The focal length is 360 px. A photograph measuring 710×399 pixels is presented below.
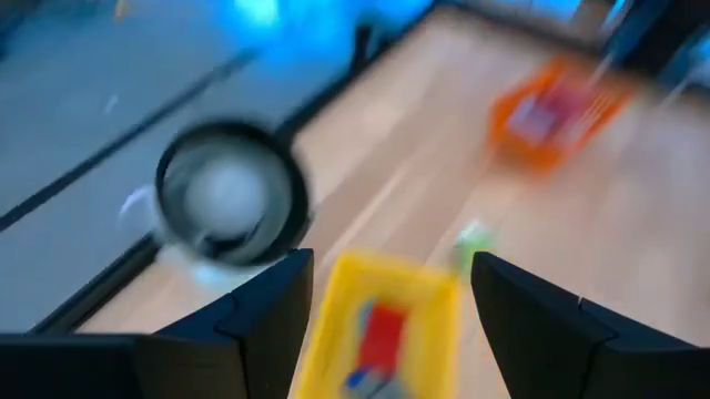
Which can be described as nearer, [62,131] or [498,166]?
[498,166]

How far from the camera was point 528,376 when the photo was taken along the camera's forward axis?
0.076m

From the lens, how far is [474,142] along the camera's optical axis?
497 mm

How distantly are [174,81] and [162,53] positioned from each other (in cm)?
28.8

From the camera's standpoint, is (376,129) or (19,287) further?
(19,287)

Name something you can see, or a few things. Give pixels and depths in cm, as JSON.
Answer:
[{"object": "flat red block", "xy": [381, 335], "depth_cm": 32.3}]

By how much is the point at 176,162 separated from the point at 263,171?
0.062m

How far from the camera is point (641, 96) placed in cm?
56.0

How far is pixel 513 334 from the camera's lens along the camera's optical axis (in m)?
0.082

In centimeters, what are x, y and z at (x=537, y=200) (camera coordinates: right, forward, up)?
(22.2, 44.3, 0.4)

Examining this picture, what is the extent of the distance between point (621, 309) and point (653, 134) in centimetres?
29.7

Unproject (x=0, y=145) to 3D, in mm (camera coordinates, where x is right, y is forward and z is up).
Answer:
(-1643, 1638, 265)

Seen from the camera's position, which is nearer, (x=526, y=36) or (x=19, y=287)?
(x=526, y=36)

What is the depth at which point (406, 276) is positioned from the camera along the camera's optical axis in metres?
0.328

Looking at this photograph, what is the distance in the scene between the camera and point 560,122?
1.462 feet

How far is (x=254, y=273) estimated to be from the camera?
0.829ft

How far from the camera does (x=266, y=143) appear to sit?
27.3 centimetres

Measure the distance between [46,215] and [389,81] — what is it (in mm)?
1583
